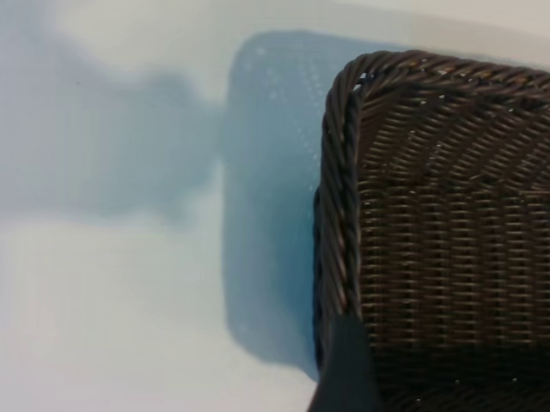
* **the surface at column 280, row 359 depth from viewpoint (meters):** 0.268
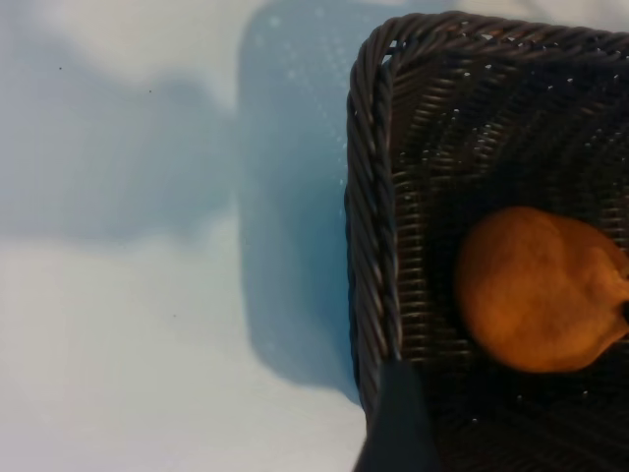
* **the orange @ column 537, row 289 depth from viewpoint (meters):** 0.236
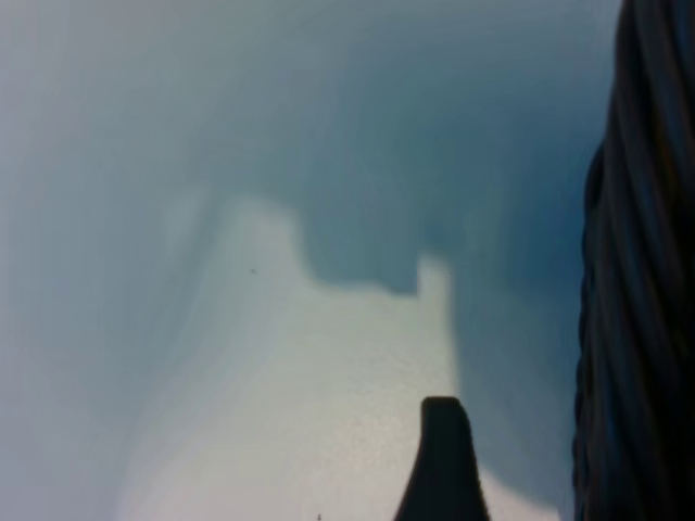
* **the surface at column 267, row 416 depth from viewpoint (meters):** 0.148
